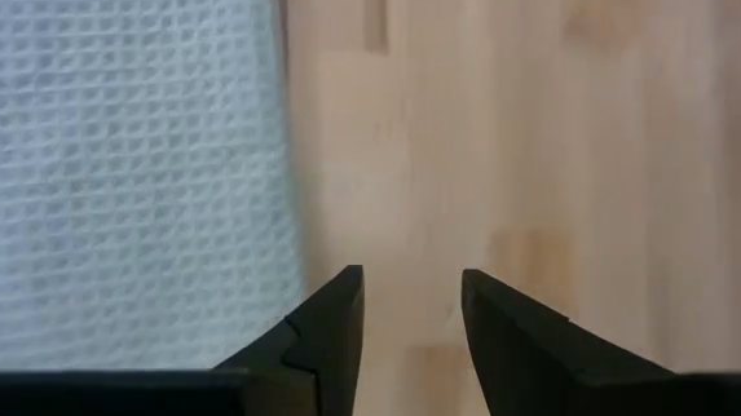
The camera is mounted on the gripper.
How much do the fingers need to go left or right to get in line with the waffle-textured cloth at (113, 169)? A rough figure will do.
Left: 0.11 meters
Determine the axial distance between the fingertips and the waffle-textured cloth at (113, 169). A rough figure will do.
~0.06 meters
